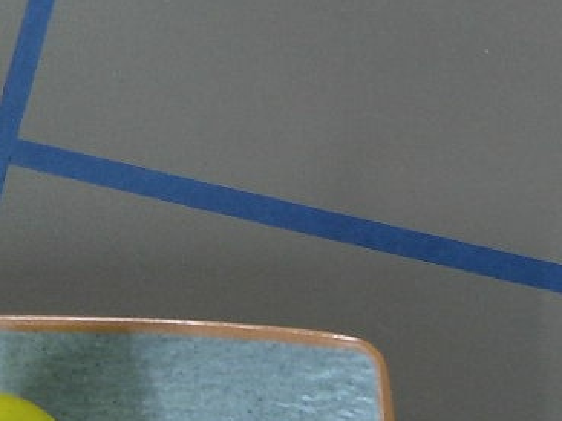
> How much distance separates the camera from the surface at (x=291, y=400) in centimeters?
19.8
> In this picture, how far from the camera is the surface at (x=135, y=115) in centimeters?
27.7
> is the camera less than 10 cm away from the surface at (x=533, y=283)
No.
